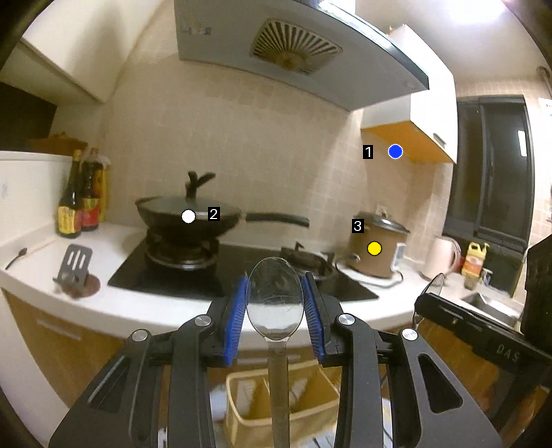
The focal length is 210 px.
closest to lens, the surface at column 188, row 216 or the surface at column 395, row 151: surface at column 188, row 216
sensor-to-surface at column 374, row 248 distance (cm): 78.3
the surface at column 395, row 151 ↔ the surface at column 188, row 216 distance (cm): 123.5
